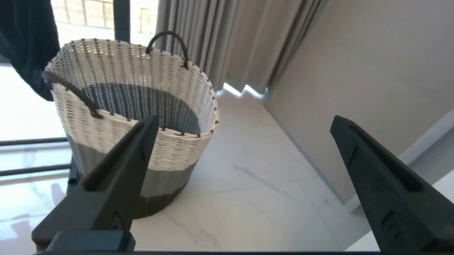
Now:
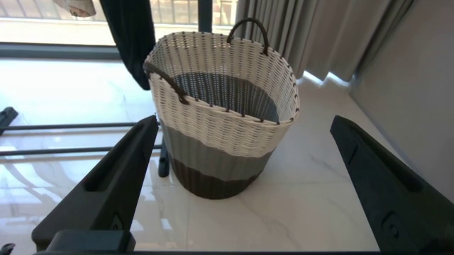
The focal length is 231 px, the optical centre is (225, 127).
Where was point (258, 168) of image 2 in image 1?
[182, 181]
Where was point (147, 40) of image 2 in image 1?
[49, 42]
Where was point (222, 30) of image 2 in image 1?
[142, 38]
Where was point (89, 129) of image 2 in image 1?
out of view
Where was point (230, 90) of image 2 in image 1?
[151, 102]
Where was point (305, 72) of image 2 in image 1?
[225, 84]
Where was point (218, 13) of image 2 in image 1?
[137, 19]
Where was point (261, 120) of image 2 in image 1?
[182, 133]
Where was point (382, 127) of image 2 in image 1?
[291, 134]
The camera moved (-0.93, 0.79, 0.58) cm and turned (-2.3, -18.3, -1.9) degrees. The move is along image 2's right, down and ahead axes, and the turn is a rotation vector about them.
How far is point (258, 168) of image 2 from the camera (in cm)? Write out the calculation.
Match in image 1: (182, 181)
Lens distortion: small
Corrected for the turn = (182, 181) rotated by (2.3, 18.3, 1.9) degrees = (255, 171)
Parallax in x = 255 - 258 = -3 px, too small to triangulate
Depth ~ 72.5 cm
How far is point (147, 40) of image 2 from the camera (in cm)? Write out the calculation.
Match in image 1: (49, 42)
Lens distortion: small
Corrected for the turn = (49, 42) rotated by (2.3, 18.3, 1.9) degrees = (146, 42)
Parallax in y = 42 - 40 = 2 px, too small to triangulate
Depth ~ 64.2 cm
